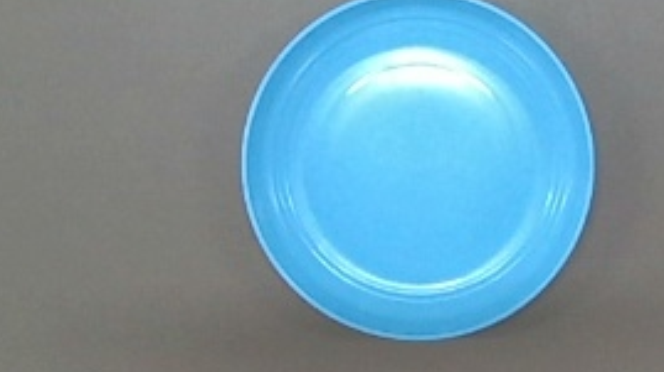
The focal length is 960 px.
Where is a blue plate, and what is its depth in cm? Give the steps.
Pixel: (420, 134)
Edges: (243, 165), (593, 165)
Span in pixels = 593 − 243 = 350 px
Physical span ≈ 19.6 cm
Depth = focal length × physical span ÷ span in pixels = 960 × 19.6 ÷ 350 = 53.8 cm
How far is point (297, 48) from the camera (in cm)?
53.0
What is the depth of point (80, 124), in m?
0.556
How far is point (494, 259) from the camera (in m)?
0.555
